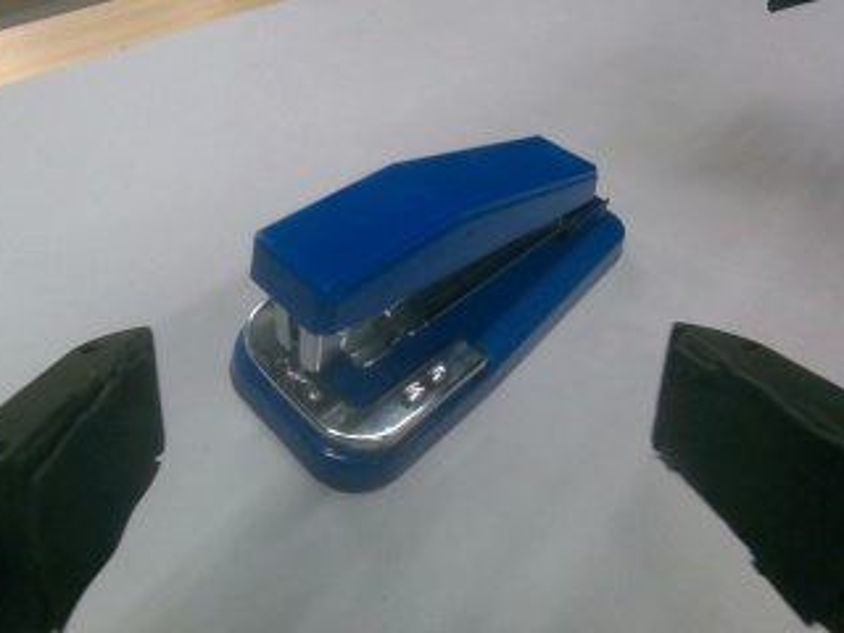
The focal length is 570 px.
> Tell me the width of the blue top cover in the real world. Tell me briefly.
Approximately 27 millimeters.
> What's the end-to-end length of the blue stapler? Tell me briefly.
I'd say 113 millimeters.
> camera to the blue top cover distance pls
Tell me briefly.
124 millimeters or so.
